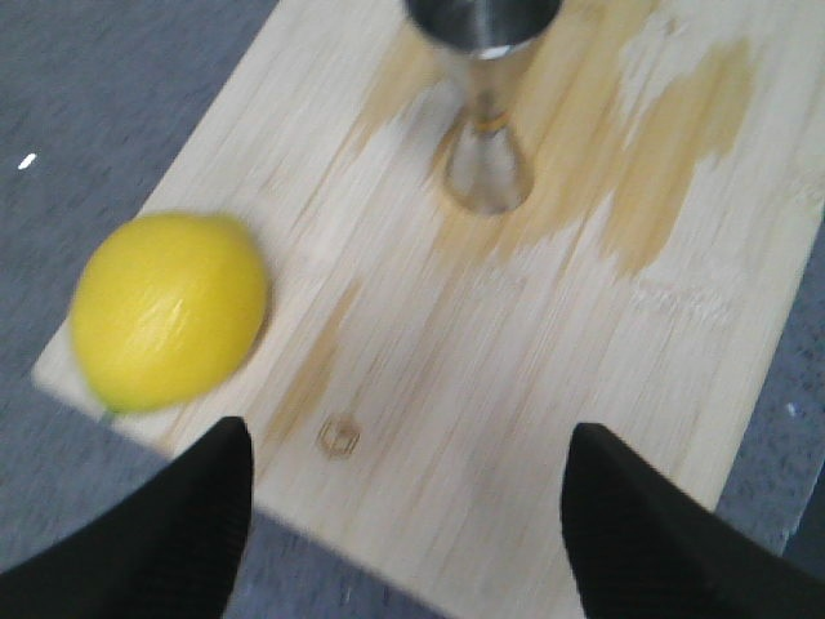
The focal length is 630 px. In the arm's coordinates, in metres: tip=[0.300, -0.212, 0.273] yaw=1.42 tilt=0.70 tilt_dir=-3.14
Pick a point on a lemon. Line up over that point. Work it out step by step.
Lemon: pixel (170, 299)
Going straight down, the gripper lands at: (445, 486)
Gap right in the picture: about -0.089 m
Gap up in the picture: about 0.056 m
Picture right, in the arm's axes = (cos(yaw), sin(yaw)) = (cos(1.42), sin(1.42)) = (0.150, 0.989)
Picture up, in the arm's axes = (-sin(yaw), cos(yaw)) = (-0.989, 0.150)
Move = gap right * picture right + gap up * picture up = -0.089 * (0.150, 0.989) + 0.056 * (-0.989, 0.150) = (-0.069, -0.080) m
Target = tip + move = (0.300, -0.212) + (-0.069, -0.080) = (0.231, -0.292) m
Distance to move = sqrt((-0.069)^2 + (-0.080)^2) = 0.106 m
Lined up before moving (within 0.02 m)? 0.106 >= 0.02, so no
